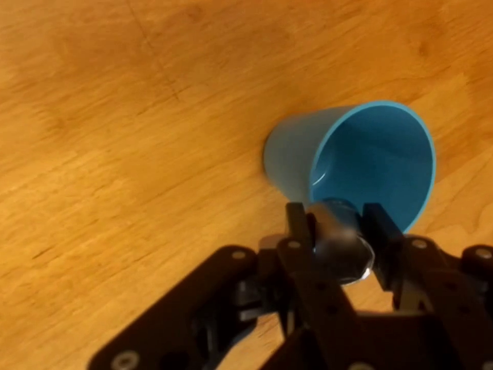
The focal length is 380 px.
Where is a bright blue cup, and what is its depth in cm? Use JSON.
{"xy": [373, 153], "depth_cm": 23.1}
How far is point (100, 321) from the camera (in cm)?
22.6
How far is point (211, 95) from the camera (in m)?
0.22
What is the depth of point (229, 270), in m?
0.11
